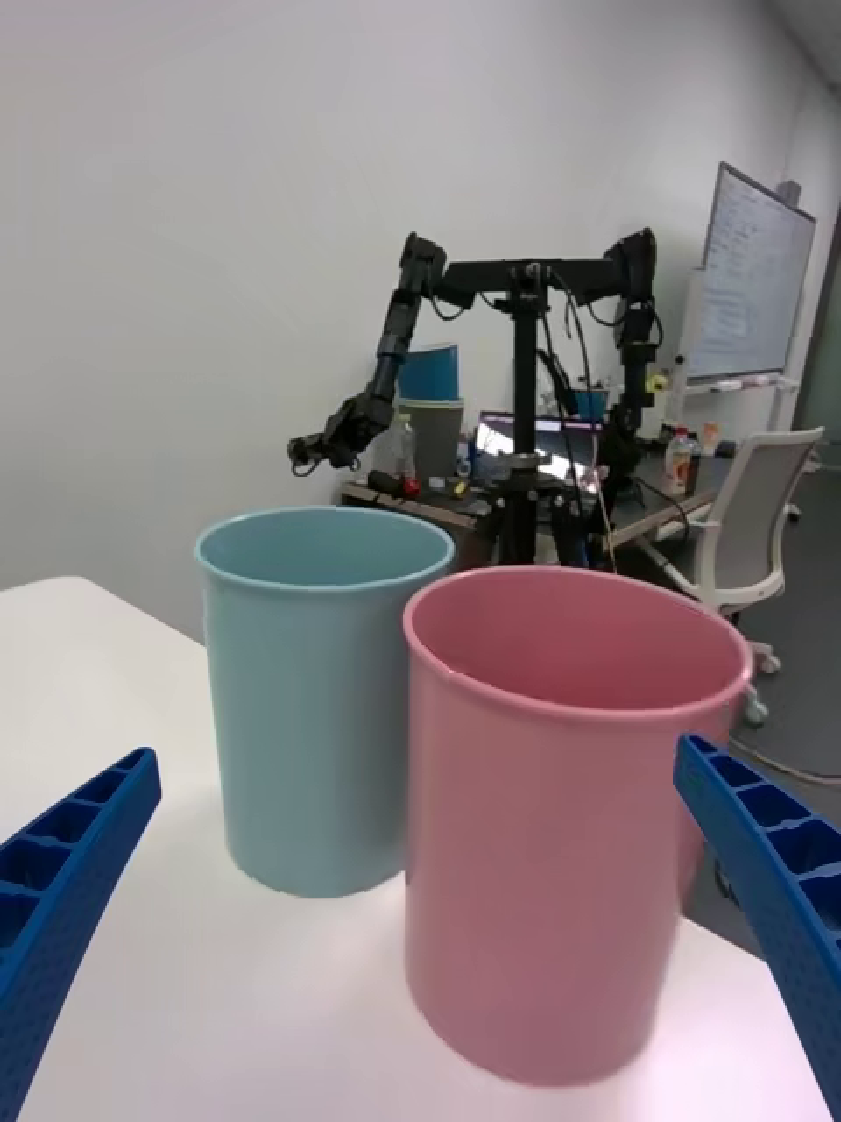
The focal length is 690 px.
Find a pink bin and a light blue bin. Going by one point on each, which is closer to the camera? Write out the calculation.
Pink bin: pixel (554, 824), depth ~ 28.2 cm
Light blue bin: pixel (316, 703), depth ~ 39.4 cm
Comparison: 28.2 < 39.4
Closer to the camera: pink bin
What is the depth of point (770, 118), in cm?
392.5
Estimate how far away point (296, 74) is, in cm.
159.8
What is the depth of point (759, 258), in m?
3.48
